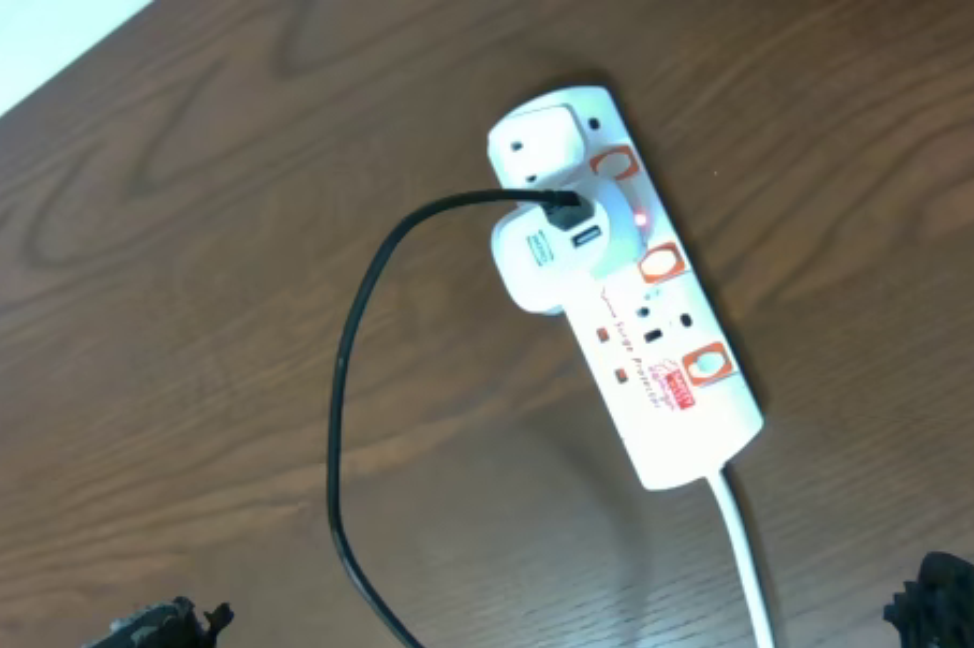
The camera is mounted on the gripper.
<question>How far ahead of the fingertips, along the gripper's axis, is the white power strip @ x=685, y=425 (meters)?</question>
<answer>~0.226 meters</answer>
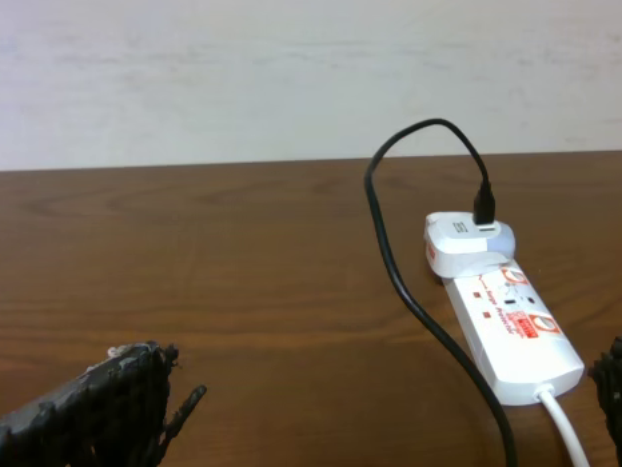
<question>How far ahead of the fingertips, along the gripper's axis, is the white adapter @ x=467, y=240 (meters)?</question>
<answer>~0.237 meters</answer>
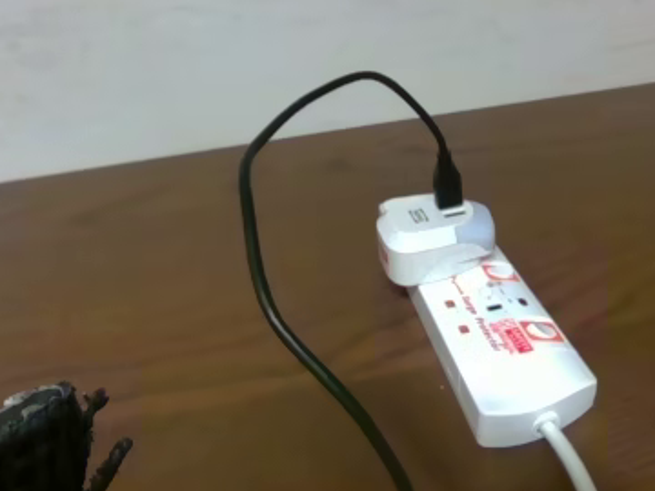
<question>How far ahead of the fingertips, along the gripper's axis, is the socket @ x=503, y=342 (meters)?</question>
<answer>~0.183 meters</answer>
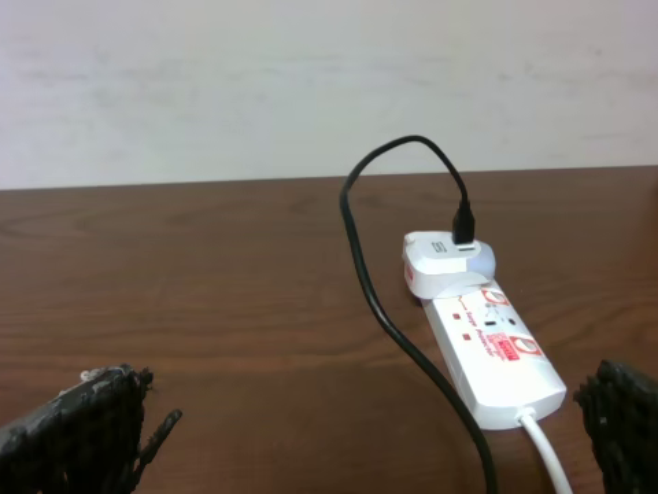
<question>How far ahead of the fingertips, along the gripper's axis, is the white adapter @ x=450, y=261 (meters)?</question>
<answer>~0.238 meters</answer>
